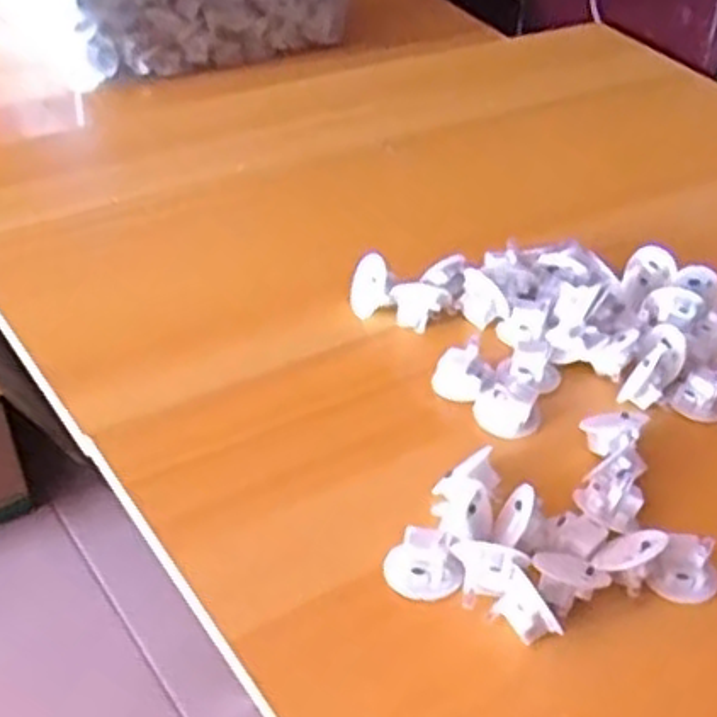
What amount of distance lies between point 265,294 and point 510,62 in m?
0.36

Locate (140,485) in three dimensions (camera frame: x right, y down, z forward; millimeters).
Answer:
(-95, 58, 453)

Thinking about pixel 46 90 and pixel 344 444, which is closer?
pixel 344 444

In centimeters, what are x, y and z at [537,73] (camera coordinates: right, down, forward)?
(14.8, -22.9, 82.5)

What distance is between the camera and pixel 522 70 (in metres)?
0.82

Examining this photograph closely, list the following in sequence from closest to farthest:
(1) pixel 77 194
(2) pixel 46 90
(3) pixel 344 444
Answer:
1. (3) pixel 344 444
2. (1) pixel 77 194
3. (2) pixel 46 90

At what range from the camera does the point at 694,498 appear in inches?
17.39

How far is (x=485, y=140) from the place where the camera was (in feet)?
2.51

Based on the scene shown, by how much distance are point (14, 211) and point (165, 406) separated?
8.35 inches

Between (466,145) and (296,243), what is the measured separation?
0.622 ft

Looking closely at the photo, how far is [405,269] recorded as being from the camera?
2.190ft

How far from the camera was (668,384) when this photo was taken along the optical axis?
0.50 meters

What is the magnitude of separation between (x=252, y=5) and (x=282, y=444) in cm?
53.4

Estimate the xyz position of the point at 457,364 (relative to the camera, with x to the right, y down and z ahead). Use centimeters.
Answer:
(5.1, 0.4, 50.1)

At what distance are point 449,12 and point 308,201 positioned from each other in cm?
48.5

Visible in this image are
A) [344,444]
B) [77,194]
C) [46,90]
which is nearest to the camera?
[344,444]

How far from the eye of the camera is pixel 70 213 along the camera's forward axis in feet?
2.12

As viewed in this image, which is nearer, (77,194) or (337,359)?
(337,359)

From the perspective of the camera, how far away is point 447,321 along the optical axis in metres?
0.55

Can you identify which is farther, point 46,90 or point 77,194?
point 46,90

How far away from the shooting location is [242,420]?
0.50 m

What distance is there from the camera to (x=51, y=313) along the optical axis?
1.833 ft

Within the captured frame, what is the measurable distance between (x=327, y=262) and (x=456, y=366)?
146 millimetres
